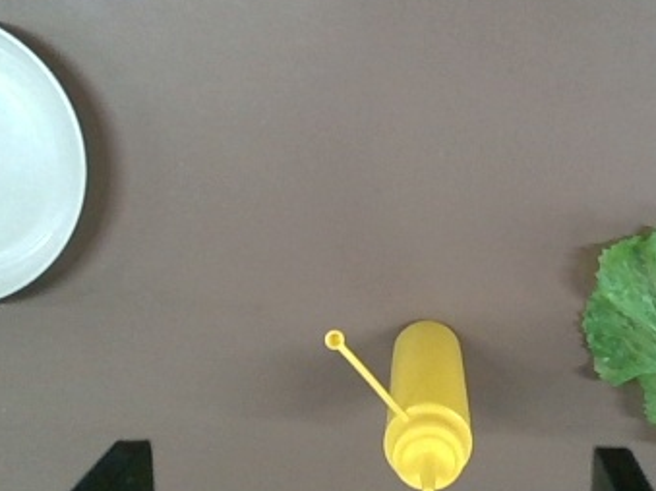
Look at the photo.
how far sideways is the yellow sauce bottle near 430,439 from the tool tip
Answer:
Should be 1.4 centimetres to the right.
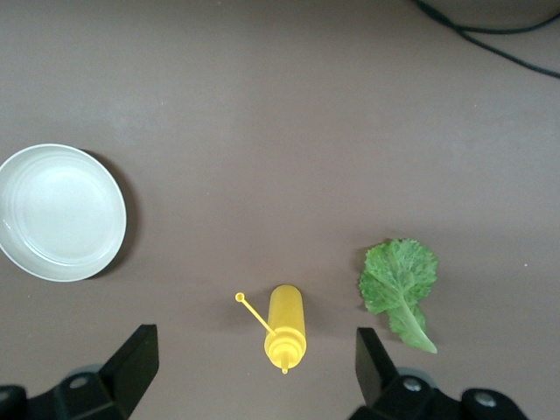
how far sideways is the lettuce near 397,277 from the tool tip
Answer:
Should be 18.1 centimetres to the right.
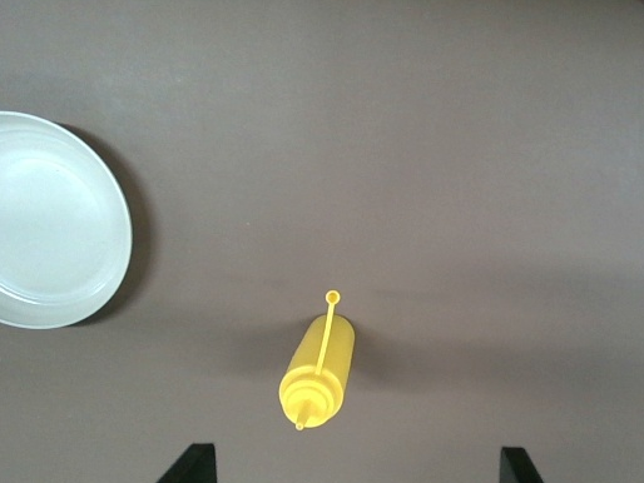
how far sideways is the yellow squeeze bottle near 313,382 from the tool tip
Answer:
Should be 4.4 centimetres to the left.
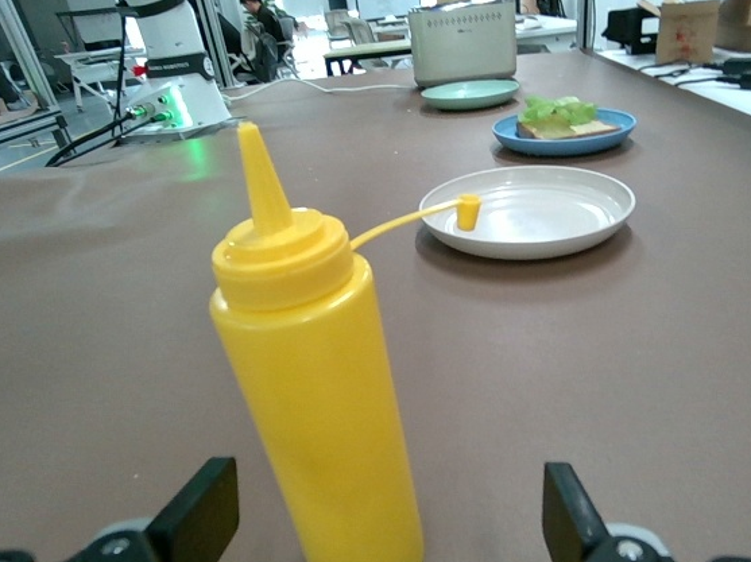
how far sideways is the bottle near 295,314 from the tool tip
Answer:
Should be 2.4 centimetres to the left.
